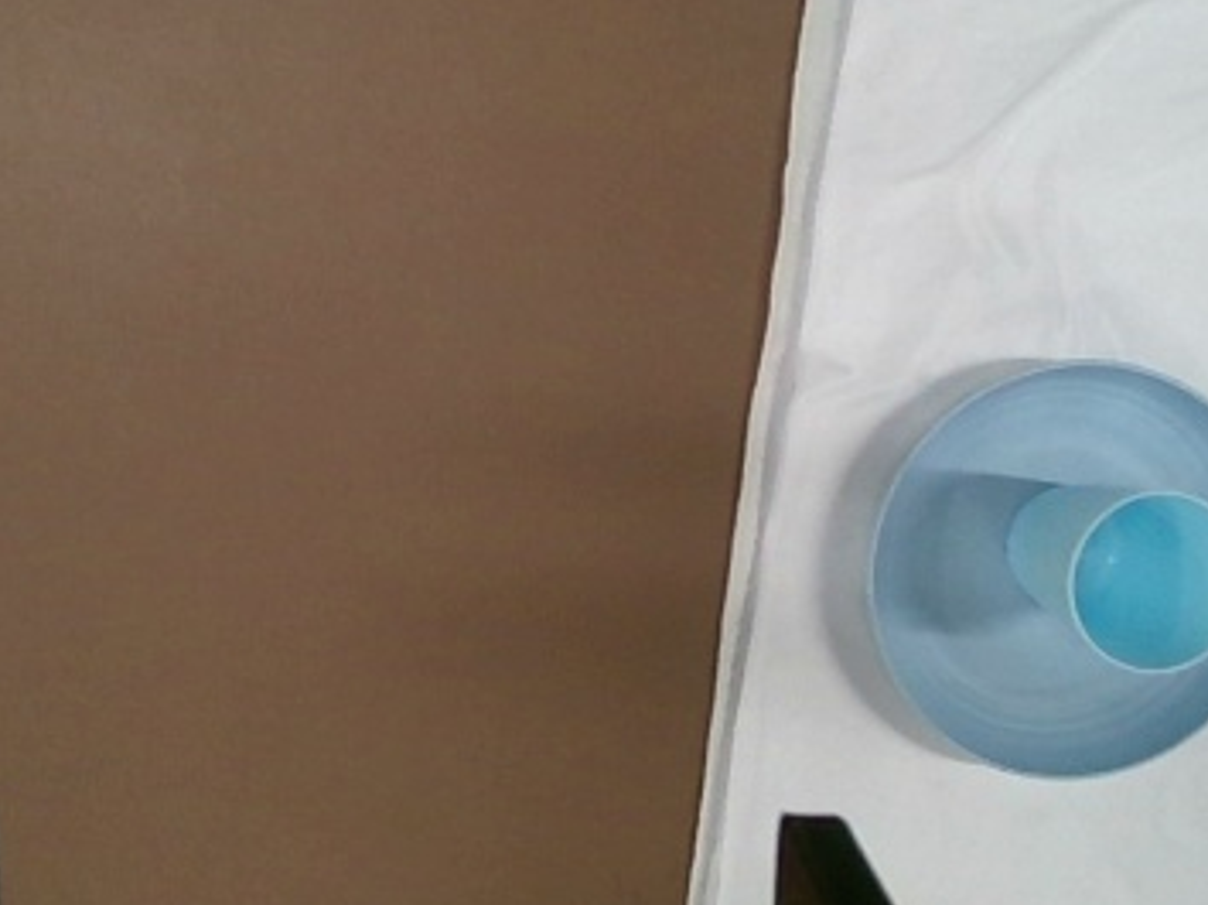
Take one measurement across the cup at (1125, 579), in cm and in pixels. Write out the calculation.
Actual size ≈ 7.6 cm
Edge pixels: (1116, 663), (1135, 494)
Size in the image = sqrt((1135 - 1116)^2 + (663 - 494)^2) = 170 px
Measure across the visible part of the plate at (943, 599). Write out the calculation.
Actual size ≈ 19.6 cm
Edge pixels: (1076, 363), (1076, 776)
Size in the image = 776 - 363 = 413 px
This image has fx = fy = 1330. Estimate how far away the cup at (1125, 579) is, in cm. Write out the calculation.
Distance from the camera = focal length * actual size / size in the image = 1330 * 7.6 / 170 = 59.5 cm
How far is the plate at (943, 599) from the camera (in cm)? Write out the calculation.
Distance from the camera = focal length * actual size / size in the image = 1330 * 19.6 / 413 = 63.1 cm
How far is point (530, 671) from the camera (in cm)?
63.1
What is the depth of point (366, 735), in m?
0.632
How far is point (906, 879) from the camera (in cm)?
64.6
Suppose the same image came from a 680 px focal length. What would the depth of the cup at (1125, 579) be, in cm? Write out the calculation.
Distance from the camera = focal length * actual size / size in the image = 680 * 7.6 / 170 = 30.4 cm
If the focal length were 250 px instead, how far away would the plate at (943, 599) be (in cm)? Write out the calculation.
Distance from the camera = focal length * actual size / size in the image = 250 * 19.6 / 413 = 11.9 cm
